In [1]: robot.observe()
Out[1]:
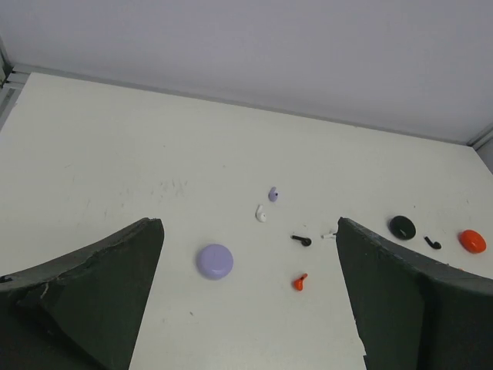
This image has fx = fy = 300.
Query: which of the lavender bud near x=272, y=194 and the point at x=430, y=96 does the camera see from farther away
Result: The point at x=430, y=96.
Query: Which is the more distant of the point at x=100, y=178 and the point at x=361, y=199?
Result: The point at x=361, y=199.
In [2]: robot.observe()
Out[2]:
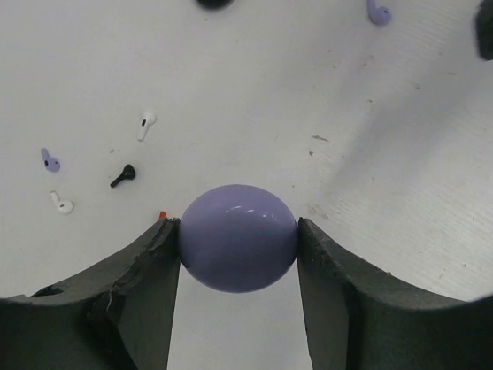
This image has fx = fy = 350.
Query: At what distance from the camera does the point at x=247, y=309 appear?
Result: Approximately 327 mm.
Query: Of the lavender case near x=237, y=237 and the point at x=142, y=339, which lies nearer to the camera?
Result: The point at x=142, y=339.
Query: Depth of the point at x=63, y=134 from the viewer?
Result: Approximately 382 mm.
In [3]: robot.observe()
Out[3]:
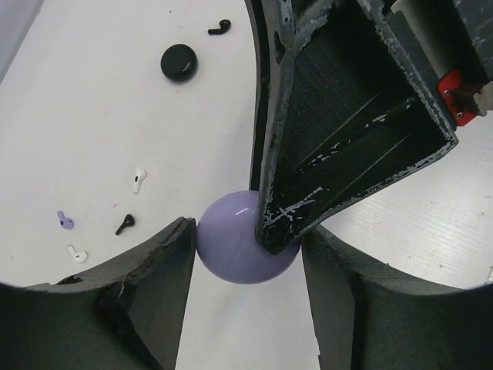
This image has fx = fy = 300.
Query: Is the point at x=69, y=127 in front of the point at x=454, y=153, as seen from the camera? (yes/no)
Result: No.
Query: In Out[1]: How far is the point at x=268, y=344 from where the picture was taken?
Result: Approximately 387 mm.
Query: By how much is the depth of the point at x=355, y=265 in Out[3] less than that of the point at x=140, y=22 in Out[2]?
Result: 289 mm.
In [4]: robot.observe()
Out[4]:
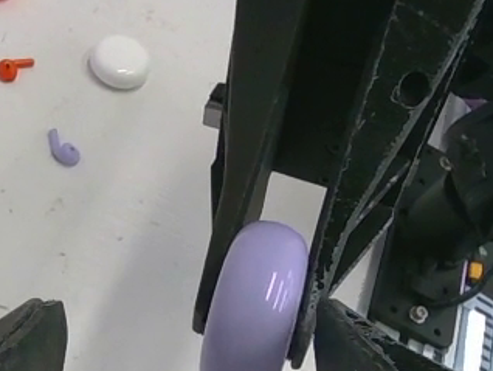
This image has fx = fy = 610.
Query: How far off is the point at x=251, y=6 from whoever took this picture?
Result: Approximately 169 mm.
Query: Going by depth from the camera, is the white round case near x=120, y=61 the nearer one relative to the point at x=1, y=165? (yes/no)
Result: No.
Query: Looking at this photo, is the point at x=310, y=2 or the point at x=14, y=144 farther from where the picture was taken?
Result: The point at x=14, y=144.
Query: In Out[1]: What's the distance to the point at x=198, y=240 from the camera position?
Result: Approximately 443 mm.
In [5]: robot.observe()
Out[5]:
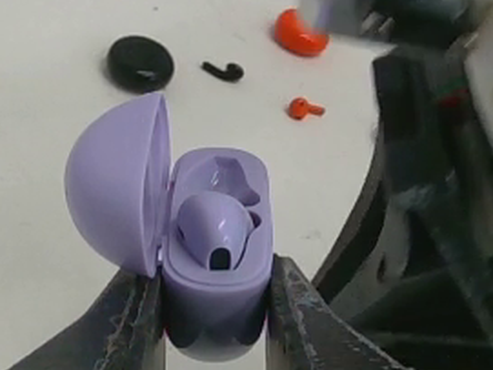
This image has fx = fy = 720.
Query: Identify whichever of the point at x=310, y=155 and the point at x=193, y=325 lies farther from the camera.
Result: The point at x=310, y=155.
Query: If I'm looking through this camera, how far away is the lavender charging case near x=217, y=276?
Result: Approximately 126 mm.
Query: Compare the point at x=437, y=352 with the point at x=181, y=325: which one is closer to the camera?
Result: The point at x=181, y=325.
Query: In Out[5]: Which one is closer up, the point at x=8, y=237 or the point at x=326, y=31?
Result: The point at x=326, y=31.
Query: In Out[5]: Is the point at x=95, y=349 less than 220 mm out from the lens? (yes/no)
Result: Yes.
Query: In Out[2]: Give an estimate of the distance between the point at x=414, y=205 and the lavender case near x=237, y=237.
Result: Approximately 235 mm.
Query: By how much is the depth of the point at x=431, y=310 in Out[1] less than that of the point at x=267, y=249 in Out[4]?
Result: 80 mm.
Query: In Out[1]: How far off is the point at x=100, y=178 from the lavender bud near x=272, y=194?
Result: Approximately 279 mm.
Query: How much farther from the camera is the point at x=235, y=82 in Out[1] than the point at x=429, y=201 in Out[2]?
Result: 333 mm.
